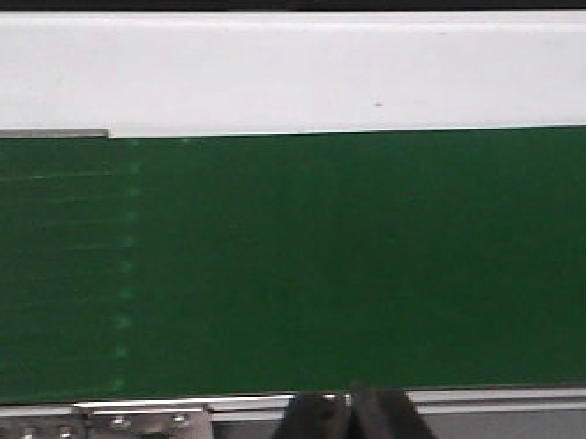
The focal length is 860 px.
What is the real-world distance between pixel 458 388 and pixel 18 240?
210mm

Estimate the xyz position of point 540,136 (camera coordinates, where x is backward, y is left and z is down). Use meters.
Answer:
(-0.444, -0.128, -0.043)

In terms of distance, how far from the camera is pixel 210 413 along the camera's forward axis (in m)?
0.361

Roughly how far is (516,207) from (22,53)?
0.346 m

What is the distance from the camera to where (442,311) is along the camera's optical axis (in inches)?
15.01

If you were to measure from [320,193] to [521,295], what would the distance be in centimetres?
10.8

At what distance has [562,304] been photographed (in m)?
0.382

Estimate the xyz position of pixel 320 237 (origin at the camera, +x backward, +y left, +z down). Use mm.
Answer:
(-407, -13, 8)

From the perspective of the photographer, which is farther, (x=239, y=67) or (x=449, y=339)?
(x=239, y=67)

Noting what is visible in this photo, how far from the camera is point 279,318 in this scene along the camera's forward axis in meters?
0.380

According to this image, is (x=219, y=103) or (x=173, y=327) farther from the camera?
(x=219, y=103)

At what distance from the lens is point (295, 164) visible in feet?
1.425

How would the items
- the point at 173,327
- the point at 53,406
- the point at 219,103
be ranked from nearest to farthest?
the point at 53,406, the point at 173,327, the point at 219,103

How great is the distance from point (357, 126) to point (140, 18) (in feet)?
0.575

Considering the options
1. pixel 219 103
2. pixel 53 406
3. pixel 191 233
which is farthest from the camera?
pixel 219 103

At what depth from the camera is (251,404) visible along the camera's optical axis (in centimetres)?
36.0

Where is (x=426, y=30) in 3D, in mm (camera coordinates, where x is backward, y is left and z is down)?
(-599, -92, -130)

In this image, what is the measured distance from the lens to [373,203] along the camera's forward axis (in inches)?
16.50

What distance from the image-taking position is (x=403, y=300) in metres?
0.385

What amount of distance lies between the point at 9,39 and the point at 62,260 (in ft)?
0.822

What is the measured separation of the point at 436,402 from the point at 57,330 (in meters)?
0.165

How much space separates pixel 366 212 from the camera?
0.415 m

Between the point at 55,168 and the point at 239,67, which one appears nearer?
the point at 55,168
